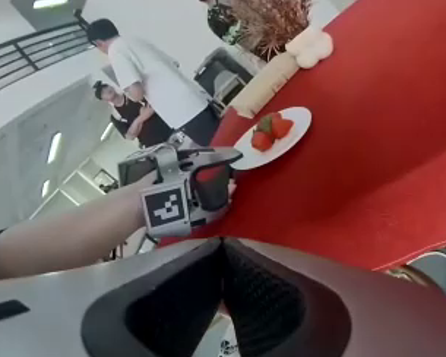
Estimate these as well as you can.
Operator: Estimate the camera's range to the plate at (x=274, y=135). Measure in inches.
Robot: About 12.6 in.
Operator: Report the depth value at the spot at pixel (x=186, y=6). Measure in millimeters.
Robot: About 2526 mm.
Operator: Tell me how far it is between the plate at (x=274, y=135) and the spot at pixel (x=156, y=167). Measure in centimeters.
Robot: About 17.5 cm.
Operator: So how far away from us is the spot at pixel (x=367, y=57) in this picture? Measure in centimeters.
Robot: About 27.1 cm.
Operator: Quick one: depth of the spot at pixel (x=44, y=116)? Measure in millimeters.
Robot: About 2905 mm.
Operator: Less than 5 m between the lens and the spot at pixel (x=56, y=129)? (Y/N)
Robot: Y.
